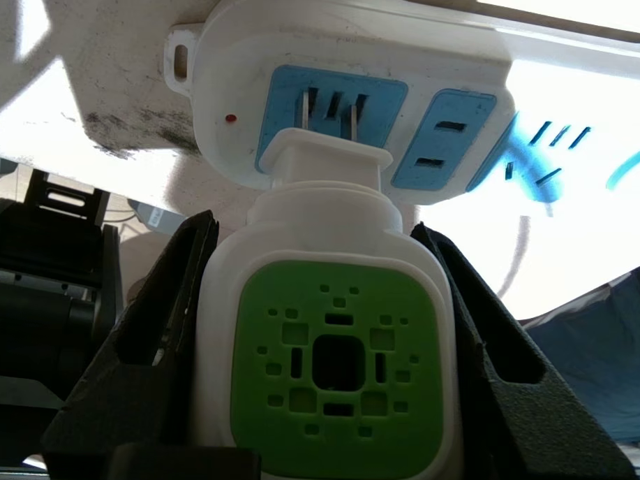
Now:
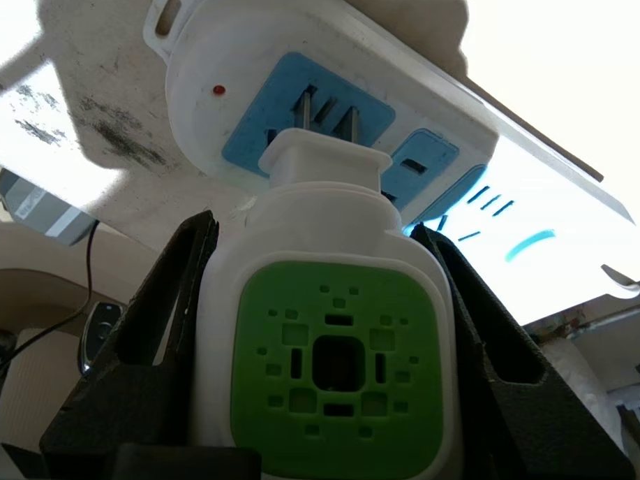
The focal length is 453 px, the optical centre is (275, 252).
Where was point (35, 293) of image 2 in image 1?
hidden
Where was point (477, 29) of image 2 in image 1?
out of view
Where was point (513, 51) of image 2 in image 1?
out of view
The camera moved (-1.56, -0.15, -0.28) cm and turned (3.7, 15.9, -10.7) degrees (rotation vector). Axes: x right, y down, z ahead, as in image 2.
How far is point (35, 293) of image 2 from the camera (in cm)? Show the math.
In image 1: hidden, so can't triangulate
Depth ≈ 146.9 cm
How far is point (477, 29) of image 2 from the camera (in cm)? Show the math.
In image 1: out of view, so can't triangulate
Depth ≈ 12.9 cm
